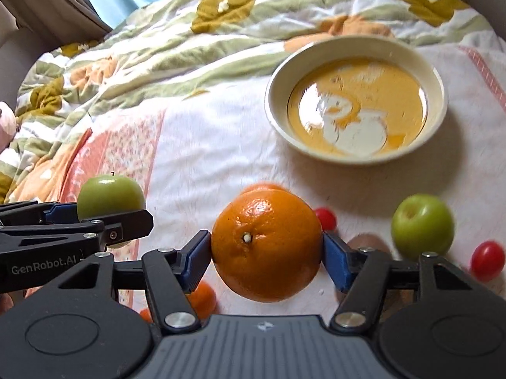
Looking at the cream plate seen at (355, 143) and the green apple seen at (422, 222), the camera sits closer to the green apple.
